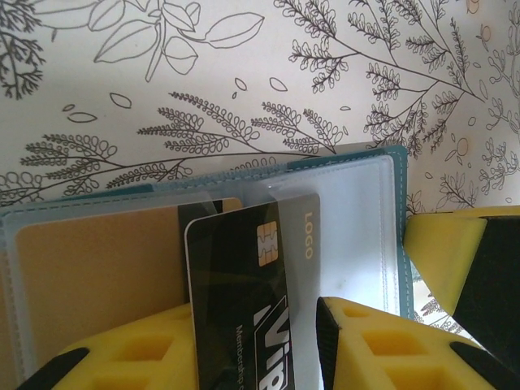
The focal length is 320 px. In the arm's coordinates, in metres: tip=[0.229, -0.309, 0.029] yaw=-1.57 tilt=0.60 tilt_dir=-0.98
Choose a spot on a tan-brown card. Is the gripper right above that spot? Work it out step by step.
Tan-brown card: at (97, 268)
Going straight down, the gripper lands at: (268, 311)
Offset right in the image ≈ -0.044 m
Offset up in the image ≈ 0.021 m
Image right, in the arm's axes = (cos(yaw), sin(yaw)) = (cos(-1.57), sin(-1.57)) = (0.001, -1.000)
Image up, in the arm's axes = (-sin(yaw), cos(yaw)) = (1.000, 0.001)
Move = offset right · image right + offset up · image up = -0.044 · (0.001, -1.000) + 0.021 · (1.000, 0.001) = (0.021, 0.044) m
New position = tip + move = (0.229, -0.309) + (0.021, 0.044) = (0.250, -0.265) m
Distance to move = √(0.021² + 0.044²) = 0.049 m
Lined up (within 0.02 m)? 0.049 ≥ 0.02, so no
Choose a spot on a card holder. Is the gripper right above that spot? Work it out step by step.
Card holder: at (357, 211)
Going straight down, the gripper lands at: (268, 311)
Offset right in the image ≈ 0.044 m
Offset up in the image ≈ 0.024 m
Image right, in the arm's axes = (cos(yaw), sin(yaw)) = (cos(-1.57), sin(-1.57)) = (0.001, -1.000)
Image up, in the arm's axes = (-sin(yaw), cos(yaw)) = (1.000, 0.001)
Move = offset right · image right + offset up · image up = 0.044 · (0.001, -1.000) + 0.024 · (1.000, 0.001) = (0.024, -0.044) m
New position = tip + move = (0.229, -0.309) + (0.024, -0.044) = (0.253, -0.353) m
Distance to move = √(0.024² + (-0.044)²) = 0.050 m
Lined up (within 0.02 m)? 0.050 ≥ 0.02, so no
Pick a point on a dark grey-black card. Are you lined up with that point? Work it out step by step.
Dark grey-black card: at (236, 276)
Going straight down, the gripper lands at: (268, 311)
Offset right in the image ≈ -0.016 m
Offset up in the image ≈ 0.019 m
Image right, in the arm's axes = (cos(yaw), sin(yaw)) = (cos(-1.57), sin(-1.57)) = (0.001, -1.000)
Image up, in the arm's axes = (-sin(yaw), cos(yaw)) = (1.000, 0.001)
Move = offset right · image right + offset up · image up = -0.016 · (0.001, -1.000) + 0.019 · (1.000, 0.001) = (0.019, 0.016) m
New position = tip + move = (0.229, -0.309) + (0.019, 0.016) = (0.248, -0.293) m
Distance to move = √(0.019² + 0.016²) = 0.025 m
Lined up (within 0.02 m)? 0.025 ≥ 0.02, so no
